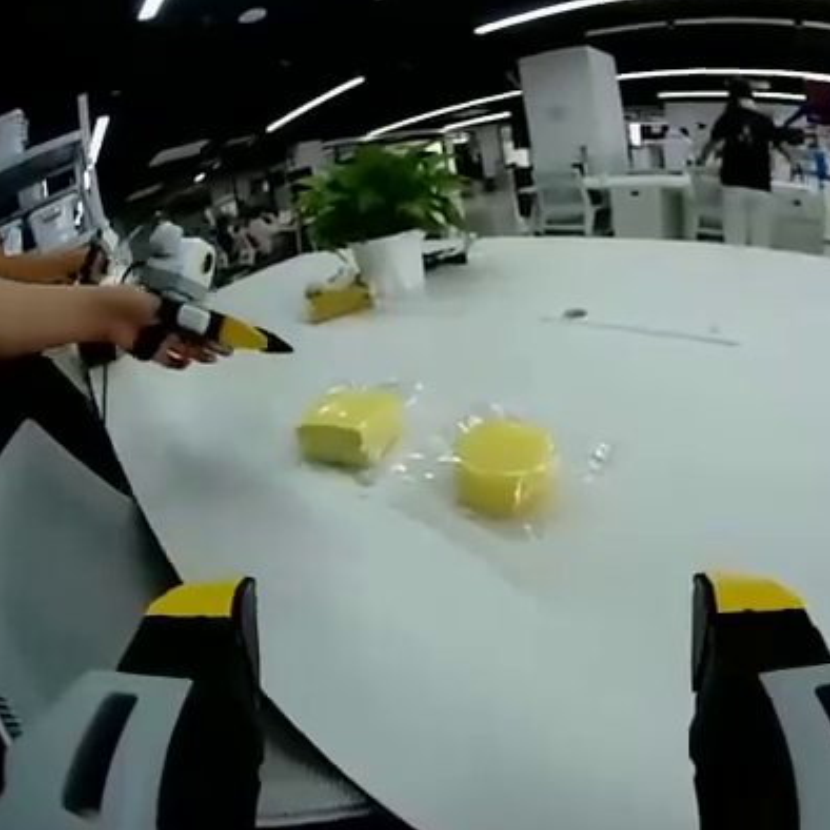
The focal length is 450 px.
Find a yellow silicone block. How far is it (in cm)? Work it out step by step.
Pixel: (504, 458)
Endpoints: (456, 468), (555, 468)
Span in pixels = 555 - 456 = 99 px
Physical span ~ 7.3 cm
Depth = focal length * physical span / span in pixels = 450 * 7.3 / 99 = 33.2 cm
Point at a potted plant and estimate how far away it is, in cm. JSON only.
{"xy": [388, 199], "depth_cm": 81.0}
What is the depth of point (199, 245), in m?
0.392
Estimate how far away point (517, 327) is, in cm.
64.7
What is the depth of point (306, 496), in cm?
37.3
